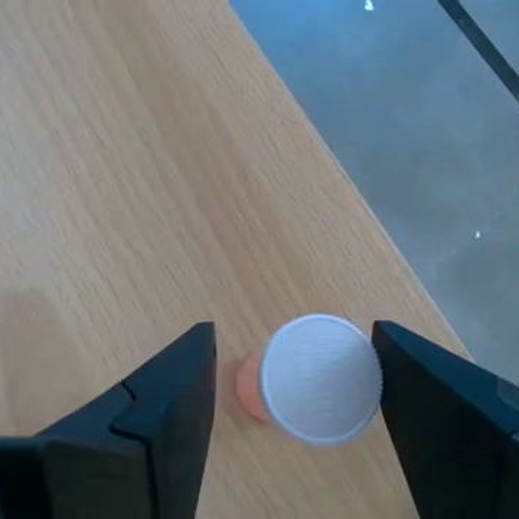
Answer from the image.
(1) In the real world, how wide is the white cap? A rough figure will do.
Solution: From the image, the width of the white cap is estimated at 25 mm.
